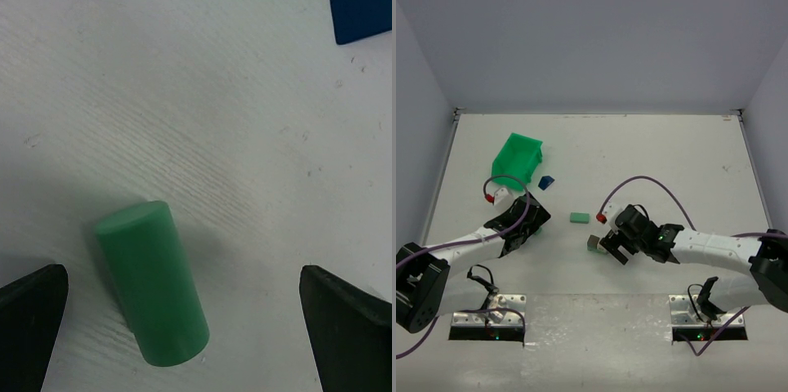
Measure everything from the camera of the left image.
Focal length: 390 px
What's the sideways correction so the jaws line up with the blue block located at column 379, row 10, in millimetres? 88 millimetres to the right.
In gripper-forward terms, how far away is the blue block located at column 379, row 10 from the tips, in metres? 0.104 metres.
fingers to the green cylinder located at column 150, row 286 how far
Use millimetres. 15 millimetres.
